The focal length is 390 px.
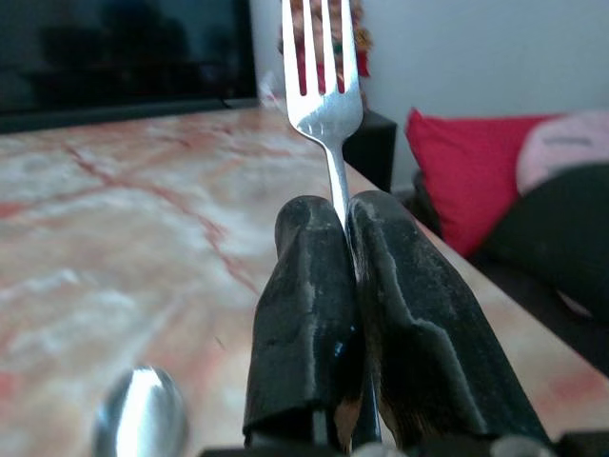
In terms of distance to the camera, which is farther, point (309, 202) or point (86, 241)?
point (86, 241)

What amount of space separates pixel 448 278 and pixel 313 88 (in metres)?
0.076

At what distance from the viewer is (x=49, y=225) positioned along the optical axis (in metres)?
0.394

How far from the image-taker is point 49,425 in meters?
0.200

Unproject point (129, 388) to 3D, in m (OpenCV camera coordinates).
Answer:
(-0.086, 0.081, 0.188)

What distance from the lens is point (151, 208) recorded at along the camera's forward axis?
0.421 metres

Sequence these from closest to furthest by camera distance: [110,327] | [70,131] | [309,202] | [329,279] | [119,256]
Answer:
[329,279] < [309,202] < [110,327] < [119,256] < [70,131]

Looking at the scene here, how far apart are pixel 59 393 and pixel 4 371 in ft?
0.152

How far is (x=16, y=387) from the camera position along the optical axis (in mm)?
222

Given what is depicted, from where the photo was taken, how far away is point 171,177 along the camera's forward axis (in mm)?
495

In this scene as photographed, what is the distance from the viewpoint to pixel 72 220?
403 mm

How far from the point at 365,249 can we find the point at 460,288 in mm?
19

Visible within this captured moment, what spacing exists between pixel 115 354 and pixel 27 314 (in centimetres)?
9.0

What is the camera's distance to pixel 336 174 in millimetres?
108

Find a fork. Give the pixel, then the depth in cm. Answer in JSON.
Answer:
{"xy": [324, 95], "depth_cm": 11.6}

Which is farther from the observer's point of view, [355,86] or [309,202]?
[355,86]

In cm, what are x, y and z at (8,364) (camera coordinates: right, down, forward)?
(-18.4, 8.7, 23.7)

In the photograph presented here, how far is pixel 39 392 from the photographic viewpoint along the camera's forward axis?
0.715 ft
